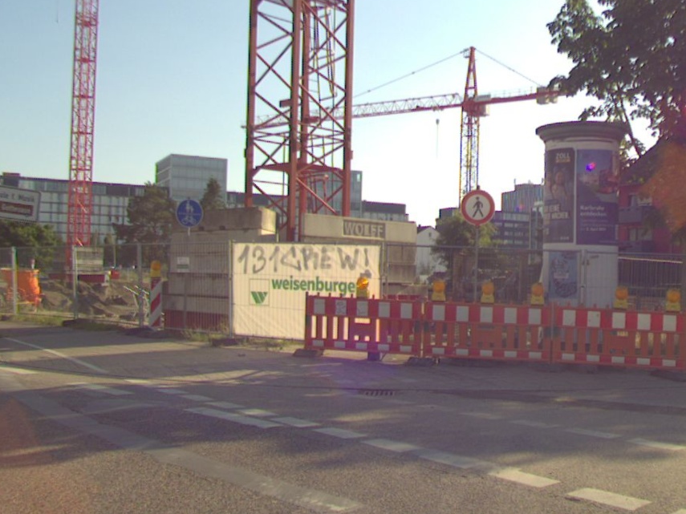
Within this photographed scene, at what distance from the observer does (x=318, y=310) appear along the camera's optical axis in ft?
46.4

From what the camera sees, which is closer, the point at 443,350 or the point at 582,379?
the point at 582,379

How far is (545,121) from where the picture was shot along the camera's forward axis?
13.9m

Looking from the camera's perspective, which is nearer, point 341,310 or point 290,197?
point 341,310

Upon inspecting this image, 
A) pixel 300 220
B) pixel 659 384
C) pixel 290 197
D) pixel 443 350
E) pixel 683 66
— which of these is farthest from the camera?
pixel 290 197

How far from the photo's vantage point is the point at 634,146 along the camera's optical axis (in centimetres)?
1587

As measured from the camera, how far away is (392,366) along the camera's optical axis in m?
12.8

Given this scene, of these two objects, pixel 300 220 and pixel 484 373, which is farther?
pixel 300 220

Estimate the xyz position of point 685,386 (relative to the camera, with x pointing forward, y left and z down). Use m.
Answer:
(11.22, -4.99, 1.84)

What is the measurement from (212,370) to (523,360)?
5.25 meters

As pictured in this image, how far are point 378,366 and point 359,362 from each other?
1.85ft

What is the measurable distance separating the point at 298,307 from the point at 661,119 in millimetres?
7878

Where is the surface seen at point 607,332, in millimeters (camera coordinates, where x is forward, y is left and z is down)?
(13361, -4546, 1261)

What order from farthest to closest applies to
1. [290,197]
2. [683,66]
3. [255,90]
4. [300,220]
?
[255,90]
[290,197]
[300,220]
[683,66]

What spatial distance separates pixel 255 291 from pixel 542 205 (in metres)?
5.63

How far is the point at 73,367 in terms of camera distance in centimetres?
1255

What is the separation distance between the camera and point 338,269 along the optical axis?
14526mm

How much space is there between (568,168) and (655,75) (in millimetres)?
2174

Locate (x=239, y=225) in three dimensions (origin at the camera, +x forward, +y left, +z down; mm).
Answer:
(19052, 2368, -712)

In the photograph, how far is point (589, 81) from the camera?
1535cm

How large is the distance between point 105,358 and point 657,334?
10.2m

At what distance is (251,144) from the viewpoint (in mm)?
21752

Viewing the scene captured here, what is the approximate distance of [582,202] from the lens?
13586 millimetres
